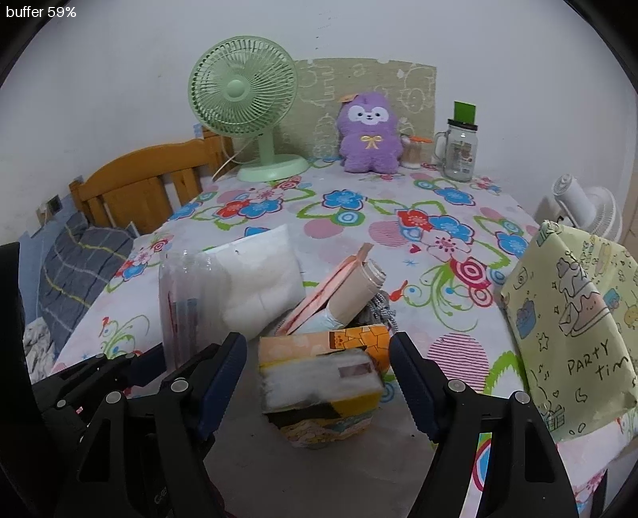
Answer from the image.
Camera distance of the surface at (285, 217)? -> 13.9 inches.
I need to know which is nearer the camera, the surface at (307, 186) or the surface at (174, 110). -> The surface at (307, 186).
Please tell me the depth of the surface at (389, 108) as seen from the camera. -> 18.3 inches.
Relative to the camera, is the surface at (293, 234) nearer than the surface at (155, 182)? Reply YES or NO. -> YES.
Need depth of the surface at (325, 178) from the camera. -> 18.8 inches.
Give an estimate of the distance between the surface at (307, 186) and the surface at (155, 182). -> 23.7 inches.
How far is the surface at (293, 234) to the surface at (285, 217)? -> 2.2 inches.
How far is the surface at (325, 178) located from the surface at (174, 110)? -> 21.7 inches.
